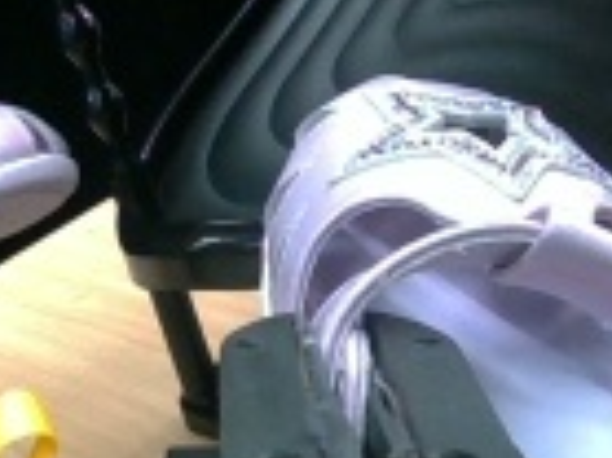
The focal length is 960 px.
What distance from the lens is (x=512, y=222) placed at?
0.394 ft

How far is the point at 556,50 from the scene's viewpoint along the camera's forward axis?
1.040ft

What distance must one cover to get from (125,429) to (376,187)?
1.048 feet

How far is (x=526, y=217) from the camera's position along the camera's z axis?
12.1 cm

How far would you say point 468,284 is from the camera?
13.0cm

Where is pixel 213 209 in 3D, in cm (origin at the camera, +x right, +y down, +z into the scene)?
(-3.4, -0.7, 35.2)

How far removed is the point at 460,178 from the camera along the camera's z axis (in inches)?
5.35

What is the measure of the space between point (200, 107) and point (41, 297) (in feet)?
0.73

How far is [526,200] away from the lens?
12.7 centimetres

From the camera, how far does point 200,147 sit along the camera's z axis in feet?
1.26

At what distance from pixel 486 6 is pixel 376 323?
10.10 inches

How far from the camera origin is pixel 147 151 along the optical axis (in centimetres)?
38.1

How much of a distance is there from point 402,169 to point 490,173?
1.2cm

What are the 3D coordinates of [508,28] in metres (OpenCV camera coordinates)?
(0.067, -0.066, 0.336)

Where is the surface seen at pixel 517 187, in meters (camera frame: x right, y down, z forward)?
(0.028, -0.005, 0.131)

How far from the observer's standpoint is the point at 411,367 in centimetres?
9.4

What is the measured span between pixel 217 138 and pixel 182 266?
0.07 metres
